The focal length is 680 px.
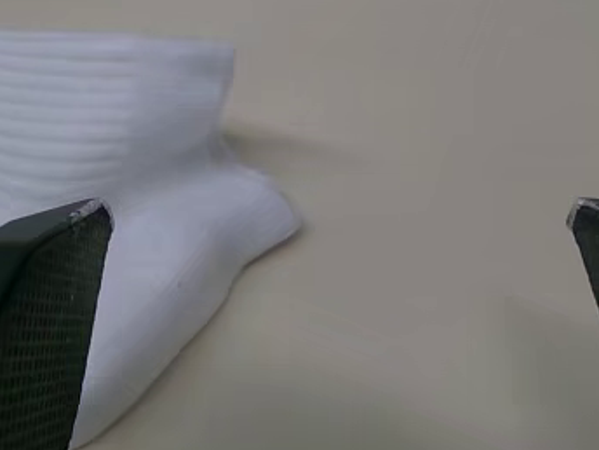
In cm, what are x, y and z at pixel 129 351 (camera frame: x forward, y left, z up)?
(15.0, 3.7, -2.7)

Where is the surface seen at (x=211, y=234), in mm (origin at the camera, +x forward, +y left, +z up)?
(166, 21, -2)

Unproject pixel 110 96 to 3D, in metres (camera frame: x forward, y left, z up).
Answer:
(0.174, 0.049, 0.033)

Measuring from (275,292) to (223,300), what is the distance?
0.012 meters

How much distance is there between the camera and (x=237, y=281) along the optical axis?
16.4 centimetres

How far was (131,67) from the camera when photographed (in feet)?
0.583

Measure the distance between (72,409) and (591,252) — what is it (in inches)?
2.93

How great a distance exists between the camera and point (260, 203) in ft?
0.563

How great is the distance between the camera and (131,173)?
170 millimetres

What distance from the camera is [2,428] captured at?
2.62 inches

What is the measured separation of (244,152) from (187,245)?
0.032 meters

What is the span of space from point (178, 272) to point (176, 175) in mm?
27

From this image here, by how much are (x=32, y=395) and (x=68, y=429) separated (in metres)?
0.016

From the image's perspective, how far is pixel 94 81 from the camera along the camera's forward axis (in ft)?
0.583

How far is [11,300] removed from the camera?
68 mm

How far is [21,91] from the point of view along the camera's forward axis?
0.189m

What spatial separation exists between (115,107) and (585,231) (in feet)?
0.385

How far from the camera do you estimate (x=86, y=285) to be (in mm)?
94
